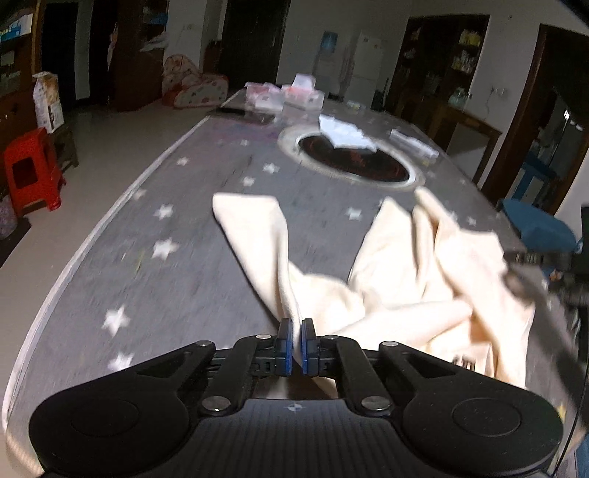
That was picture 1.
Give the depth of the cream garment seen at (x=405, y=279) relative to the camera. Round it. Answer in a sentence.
The camera is 26 cm from the cream garment seen at (x=405, y=279).
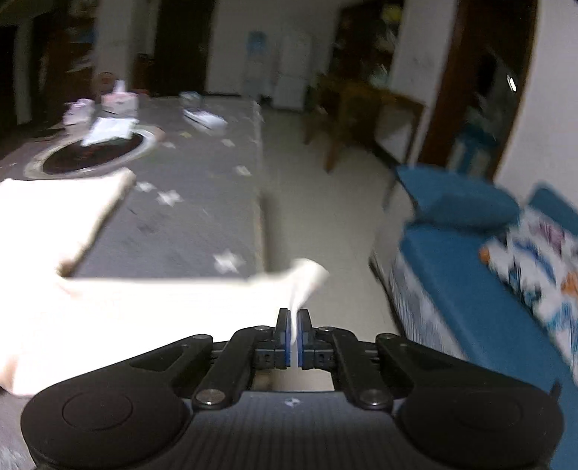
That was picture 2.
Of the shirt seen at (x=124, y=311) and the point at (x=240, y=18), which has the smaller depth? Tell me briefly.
The shirt seen at (x=124, y=311).
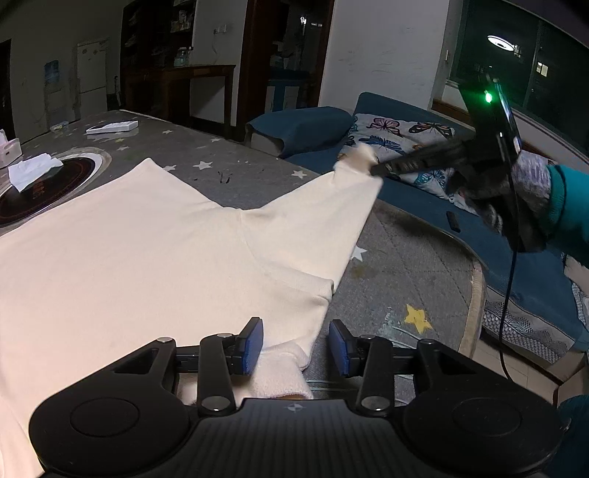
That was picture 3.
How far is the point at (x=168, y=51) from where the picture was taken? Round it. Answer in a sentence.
I'd say 242 cm.
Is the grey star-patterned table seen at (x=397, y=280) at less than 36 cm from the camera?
Yes
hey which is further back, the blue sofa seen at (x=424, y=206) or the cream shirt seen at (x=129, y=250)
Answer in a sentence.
That would be the blue sofa.
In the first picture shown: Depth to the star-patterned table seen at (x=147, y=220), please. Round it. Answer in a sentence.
The depth is 27 cm.
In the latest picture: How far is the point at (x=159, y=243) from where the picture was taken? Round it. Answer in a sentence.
That's 21 cm.
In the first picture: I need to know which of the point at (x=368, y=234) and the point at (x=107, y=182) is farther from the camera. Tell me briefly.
Looks like the point at (x=107, y=182).
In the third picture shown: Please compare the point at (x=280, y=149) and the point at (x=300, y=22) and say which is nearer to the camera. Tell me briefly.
Should be the point at (x=280, y=149).
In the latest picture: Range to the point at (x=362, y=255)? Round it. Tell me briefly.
Roughly 25 cm from the viewpoint.
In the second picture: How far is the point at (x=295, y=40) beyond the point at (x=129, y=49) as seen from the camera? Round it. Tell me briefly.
Around 71 cm, I think.
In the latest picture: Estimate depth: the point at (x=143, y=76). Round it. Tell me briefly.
Maybe 166 cm.
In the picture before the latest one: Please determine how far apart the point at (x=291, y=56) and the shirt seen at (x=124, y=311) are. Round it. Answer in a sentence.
The distance is about 460 cm.
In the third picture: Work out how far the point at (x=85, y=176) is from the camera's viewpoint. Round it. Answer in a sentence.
The depth is 32 cm.
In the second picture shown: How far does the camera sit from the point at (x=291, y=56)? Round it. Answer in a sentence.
It's about 374 cm away.
